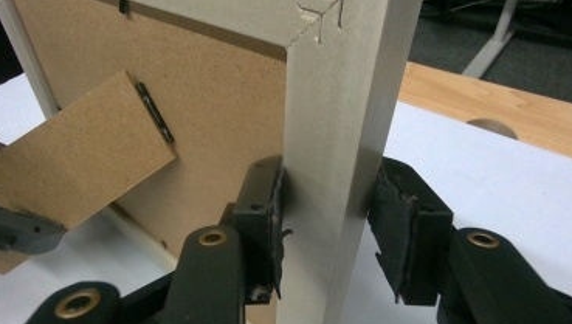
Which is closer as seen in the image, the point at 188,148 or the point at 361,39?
the point at 361,39

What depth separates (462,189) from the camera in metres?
0.254

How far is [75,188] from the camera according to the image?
17.9cm

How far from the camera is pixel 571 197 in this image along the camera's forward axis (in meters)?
0.237

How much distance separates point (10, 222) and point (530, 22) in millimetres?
1911

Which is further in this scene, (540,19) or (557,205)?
(540,19)

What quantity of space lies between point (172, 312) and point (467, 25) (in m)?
1.897

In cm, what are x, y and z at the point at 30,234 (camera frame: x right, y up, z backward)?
(-12.8, -3.6, -16.9)

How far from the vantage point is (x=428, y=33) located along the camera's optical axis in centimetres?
158.9

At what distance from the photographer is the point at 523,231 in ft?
0.736

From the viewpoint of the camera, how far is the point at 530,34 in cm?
147.9

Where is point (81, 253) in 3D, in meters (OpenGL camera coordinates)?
(-0.157, -0.071, -0.260)

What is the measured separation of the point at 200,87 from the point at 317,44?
65mm

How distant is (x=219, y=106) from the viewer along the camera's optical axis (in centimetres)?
12.0

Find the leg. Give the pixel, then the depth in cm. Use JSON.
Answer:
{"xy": [75, 163], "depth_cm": 17.5}

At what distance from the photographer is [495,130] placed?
1.041ft

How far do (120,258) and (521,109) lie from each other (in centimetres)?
39.0

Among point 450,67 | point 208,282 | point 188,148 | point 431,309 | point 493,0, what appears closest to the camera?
point 208,282
